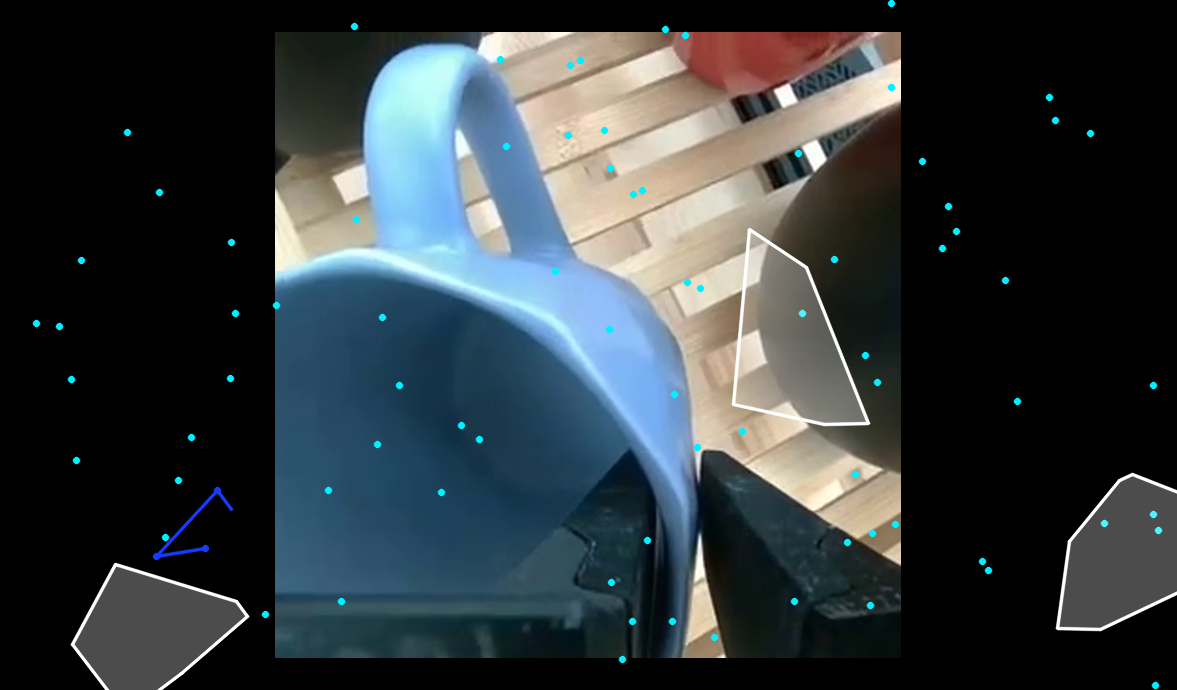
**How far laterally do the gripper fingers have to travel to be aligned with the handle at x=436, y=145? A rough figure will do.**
Left by 0.04 meters

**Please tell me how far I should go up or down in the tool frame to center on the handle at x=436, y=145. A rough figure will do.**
Up by 0.06 meters

